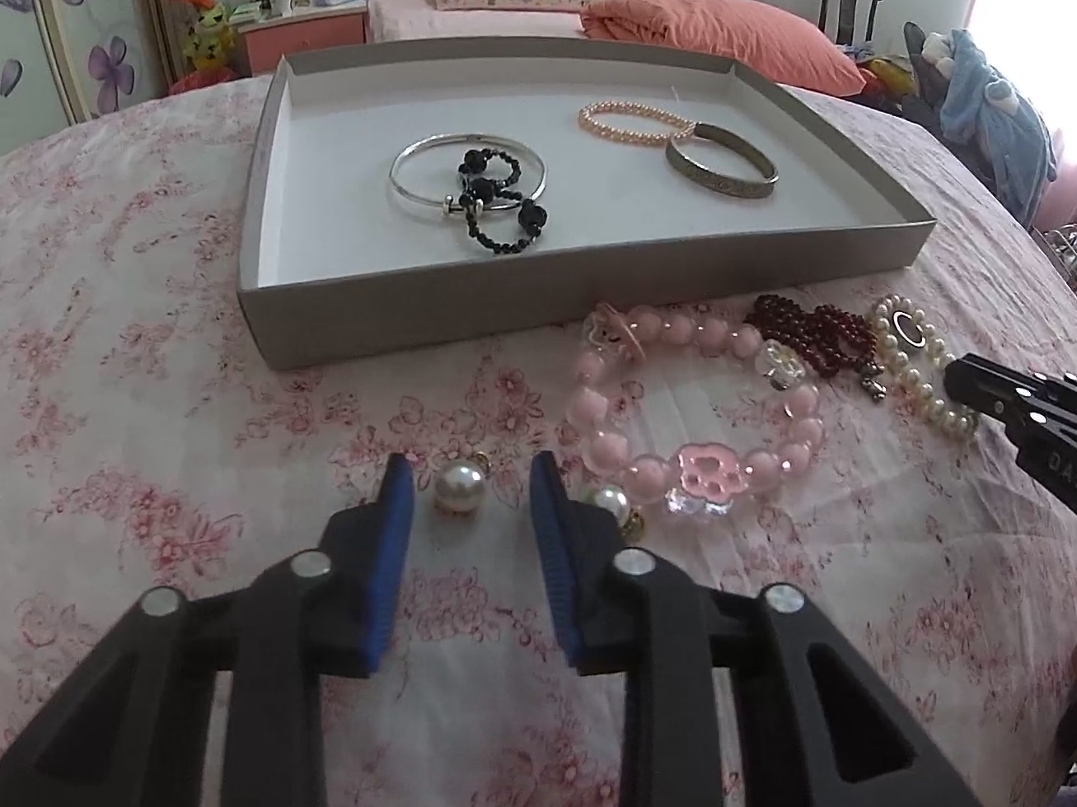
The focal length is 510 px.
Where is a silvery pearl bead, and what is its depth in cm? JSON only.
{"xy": [458, 493], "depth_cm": 12.2}
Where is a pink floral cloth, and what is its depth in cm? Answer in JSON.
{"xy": [55, 423], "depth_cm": 13.0}
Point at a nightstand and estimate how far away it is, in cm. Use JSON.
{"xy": [311, 25], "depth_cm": 147.4}
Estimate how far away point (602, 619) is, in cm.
6.8
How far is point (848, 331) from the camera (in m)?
0.16
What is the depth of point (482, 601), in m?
0.11
